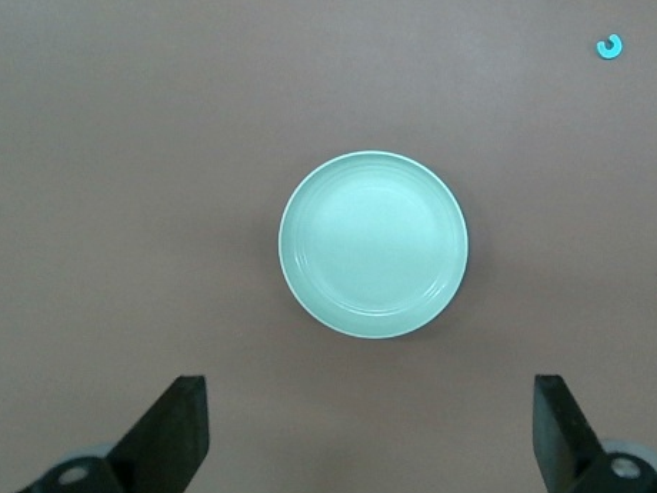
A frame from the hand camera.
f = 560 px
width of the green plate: 20 cm.
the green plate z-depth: 60 cm.
